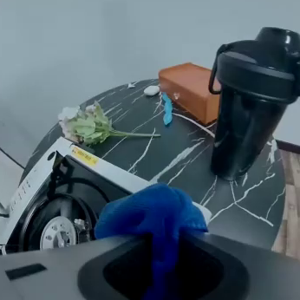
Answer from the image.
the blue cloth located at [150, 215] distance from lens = 8.8 cm
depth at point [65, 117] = 32.9 cm
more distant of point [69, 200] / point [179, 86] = Point [179, 86]
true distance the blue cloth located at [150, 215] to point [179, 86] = 34.6 cm
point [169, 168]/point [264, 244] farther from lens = Point [169, 168]
